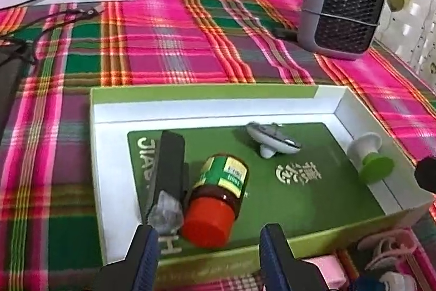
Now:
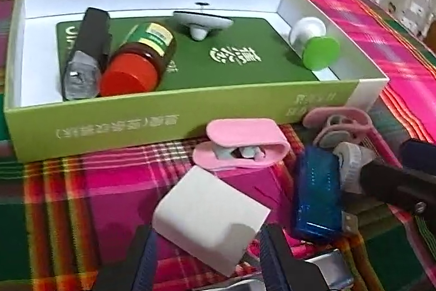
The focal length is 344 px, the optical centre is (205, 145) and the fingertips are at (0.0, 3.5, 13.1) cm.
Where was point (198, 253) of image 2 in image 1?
out of view
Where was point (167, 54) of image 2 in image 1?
[242, 193]
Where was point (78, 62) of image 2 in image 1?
[162, 205]
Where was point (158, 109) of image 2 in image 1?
[239, 260]
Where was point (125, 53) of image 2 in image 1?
[205, 196]
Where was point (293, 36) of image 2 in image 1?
[350, 145]
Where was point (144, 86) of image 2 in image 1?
[223, 232]
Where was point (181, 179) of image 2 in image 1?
out of view
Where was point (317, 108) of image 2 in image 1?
[370, 235]
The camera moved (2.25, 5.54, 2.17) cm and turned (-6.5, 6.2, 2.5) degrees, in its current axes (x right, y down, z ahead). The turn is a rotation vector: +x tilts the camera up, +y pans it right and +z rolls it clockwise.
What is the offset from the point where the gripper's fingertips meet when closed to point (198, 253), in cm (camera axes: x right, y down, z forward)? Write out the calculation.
Same point in image 1: out of view, so can't triangulate
Estimated depth ≈ 13.1 cm
Right of the camera ≈ -0.3 cm
Down from the camera ≈ 4.3 cm
Offset = (right, down, depth) - fingertips = (-0.3, 4.3, 13.1) - (0.0, 3.5, 13.1) = (-0.3, 0.8, 0.0) cm
Between the fingers? yes
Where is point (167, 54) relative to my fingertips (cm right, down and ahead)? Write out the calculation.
Same point in image 1: (242, 193)
Lens distortion: small
With the camera's turn undone = (242, 193) rotated by (6.5, -6.2, -2.5) degrees = (206, 153)
Parallax in y = 153 - 54 = 99 px
Pixels from centre = 153 - 145 = 8 px
Depth = (focal length * move down - pixels from centre * move ahead) / parallax = (344 * 5.54 - 8 * 2.17) / 99 = (1905.76 - 17.36) / 99 = 1888.4 / 99 = 19.1 cm
Right of the camera ≈ -2.2 cm
Down from the camera ≈ -5.2 cm
Offset = (right, down, depth) - fingertips = (-2.2, -5.2, 19.1) - (0.0, 3.5, 13.1) = (-2.2, -8.7, 6.0) cm
Between the fingers? no
